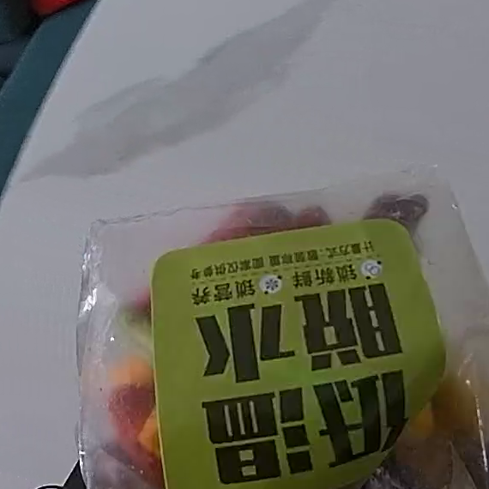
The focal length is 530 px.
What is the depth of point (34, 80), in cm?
56.3
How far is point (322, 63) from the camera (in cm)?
30.4
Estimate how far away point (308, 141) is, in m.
0.261
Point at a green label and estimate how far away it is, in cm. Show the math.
Pixel: (298, 350)
Opposite edges: (156, 388), (442, 346)
Apparent size = √((442 - 156)² + (388 - 346)²) = 289 px
Physical size ≈ 3.8 cm
Depth = focal length · physical size / apparent size = 530 · 3.8 / 289 = 7.0 cm
